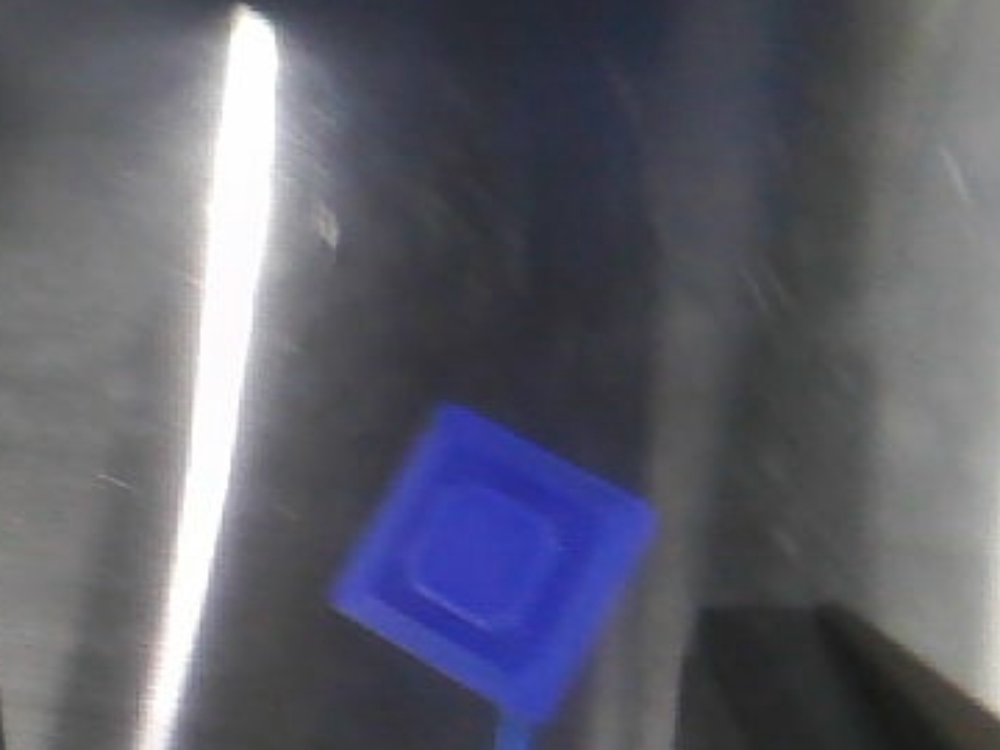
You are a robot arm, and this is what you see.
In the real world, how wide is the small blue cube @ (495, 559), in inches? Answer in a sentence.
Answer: The small blue cube @ (495, 559) has a width of 1.8 in.
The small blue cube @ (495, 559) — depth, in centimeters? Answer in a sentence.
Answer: Looking through the camera, the small blue cube @ (495, 559) is about 25.1 cm away.
